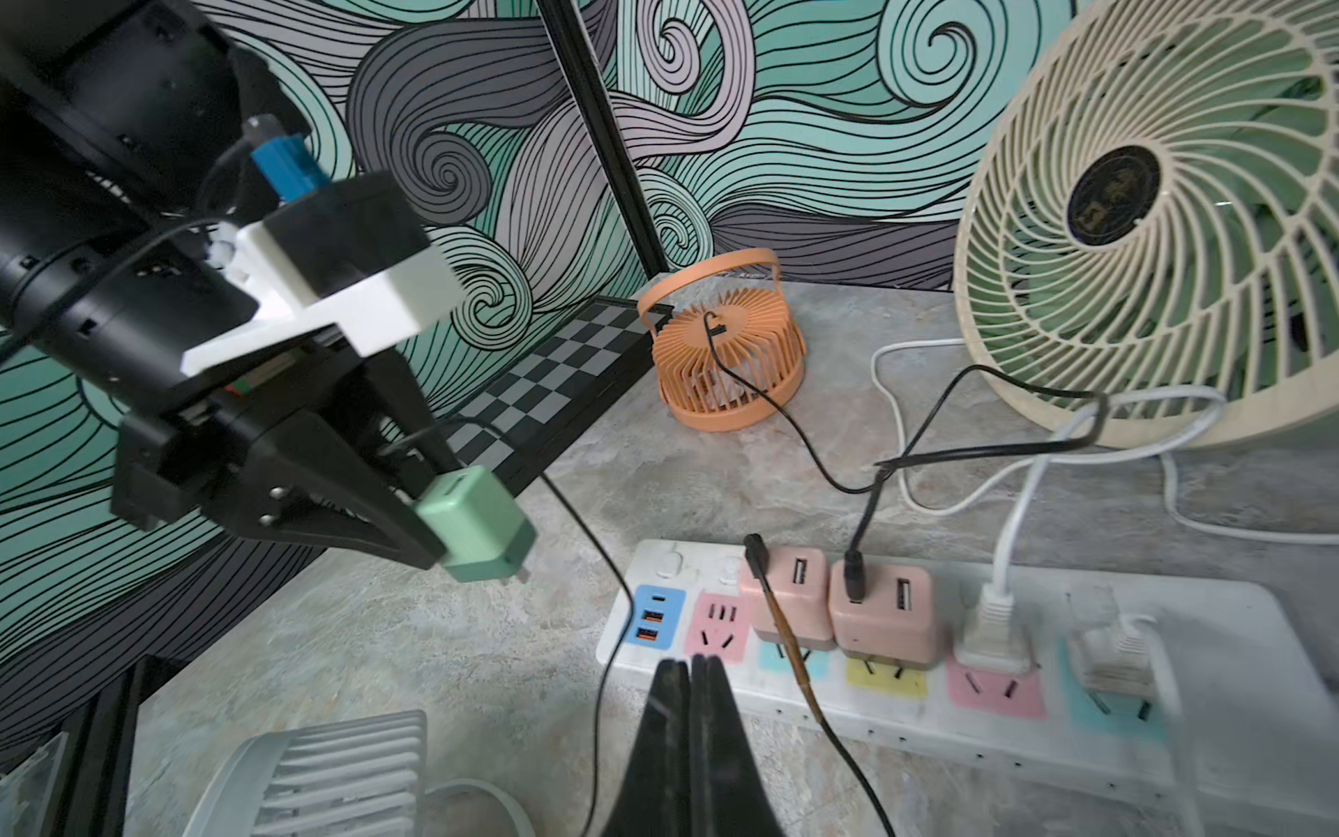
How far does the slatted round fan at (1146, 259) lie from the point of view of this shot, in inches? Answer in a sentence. In camera coordinates, the slatted round fan at (1146, 259) has a depth of 8.9 inches.
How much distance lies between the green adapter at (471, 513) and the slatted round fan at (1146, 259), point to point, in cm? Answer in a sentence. The 3D distance between the green adapter at (471, 513) and the slatted round fan at (1146, 259) comes to 33.0 centimetres.
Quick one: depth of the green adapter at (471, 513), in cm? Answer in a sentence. The distance from the camera to the green adapter at (471, 513) is 19.7 centimetres.
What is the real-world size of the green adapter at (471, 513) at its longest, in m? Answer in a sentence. The true length of the green adapter at (471, 513), not its pixel size, is 0.052 metres.
